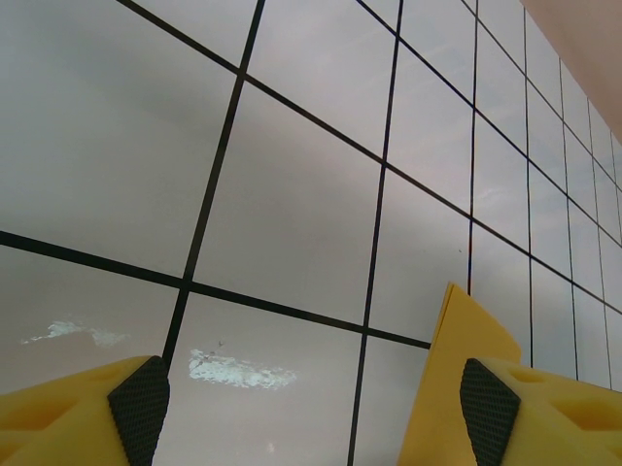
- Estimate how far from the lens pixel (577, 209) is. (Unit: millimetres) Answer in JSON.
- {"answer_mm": 448}
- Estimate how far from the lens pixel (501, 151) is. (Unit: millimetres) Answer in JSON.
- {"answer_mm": 341}
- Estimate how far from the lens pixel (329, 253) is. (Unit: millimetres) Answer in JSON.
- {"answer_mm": 195}
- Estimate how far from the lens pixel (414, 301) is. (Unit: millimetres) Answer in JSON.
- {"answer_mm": 231}
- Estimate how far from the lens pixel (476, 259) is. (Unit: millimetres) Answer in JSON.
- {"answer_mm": 285}
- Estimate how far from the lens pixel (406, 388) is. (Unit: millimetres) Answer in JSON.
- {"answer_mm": 215}
